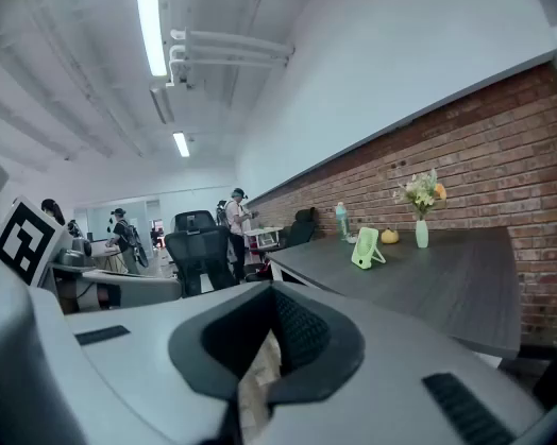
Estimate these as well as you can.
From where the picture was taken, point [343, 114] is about 1.03 metres away.
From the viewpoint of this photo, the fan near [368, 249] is 0.61 metres away.
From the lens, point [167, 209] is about 4.23 metres away.
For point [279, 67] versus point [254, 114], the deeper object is point [254, 114].
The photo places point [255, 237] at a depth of 2.89 metres.
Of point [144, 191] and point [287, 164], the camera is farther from point [144, 191].
